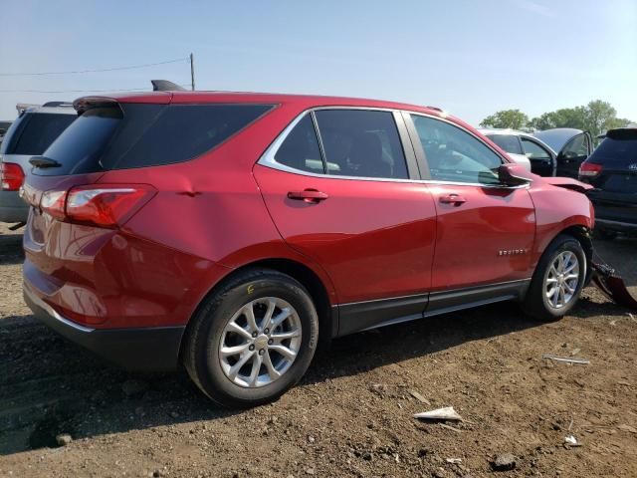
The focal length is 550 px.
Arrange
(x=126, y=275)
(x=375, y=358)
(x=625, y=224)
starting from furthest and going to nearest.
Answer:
(x=625, y=224) > (x=375, y=358) > (x=126, y=275)

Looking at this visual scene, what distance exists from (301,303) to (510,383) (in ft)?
5.02

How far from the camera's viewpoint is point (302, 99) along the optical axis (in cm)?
340

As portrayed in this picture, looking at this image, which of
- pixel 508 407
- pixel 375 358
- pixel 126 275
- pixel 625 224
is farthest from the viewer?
pixel 625 224

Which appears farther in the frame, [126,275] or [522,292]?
[522,292]

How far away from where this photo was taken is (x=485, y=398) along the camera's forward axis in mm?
3367

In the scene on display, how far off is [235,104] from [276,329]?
4.32 ft

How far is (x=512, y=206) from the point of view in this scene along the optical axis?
4.26 meters

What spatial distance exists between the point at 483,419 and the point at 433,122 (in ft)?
6.96

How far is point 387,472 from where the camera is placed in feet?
8.54

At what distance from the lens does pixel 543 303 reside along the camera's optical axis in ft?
15.3

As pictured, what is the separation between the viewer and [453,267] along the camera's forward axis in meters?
3.90

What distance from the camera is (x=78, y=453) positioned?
2.66 meters

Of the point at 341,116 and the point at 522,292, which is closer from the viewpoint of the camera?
the point at 341,116

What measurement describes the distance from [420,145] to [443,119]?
0.41 m

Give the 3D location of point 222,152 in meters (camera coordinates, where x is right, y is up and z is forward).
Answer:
(-0.52, 0.47, 2.98)

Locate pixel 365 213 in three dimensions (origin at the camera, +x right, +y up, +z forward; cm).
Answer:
(29, 16, 337)

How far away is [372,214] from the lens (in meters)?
3.40

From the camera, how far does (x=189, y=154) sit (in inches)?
114

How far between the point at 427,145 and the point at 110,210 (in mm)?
2283

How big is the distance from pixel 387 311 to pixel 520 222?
1.46 meters

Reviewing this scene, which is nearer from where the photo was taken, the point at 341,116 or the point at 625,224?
the point at 341,116

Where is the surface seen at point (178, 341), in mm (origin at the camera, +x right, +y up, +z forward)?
(-720, -525, 2820)
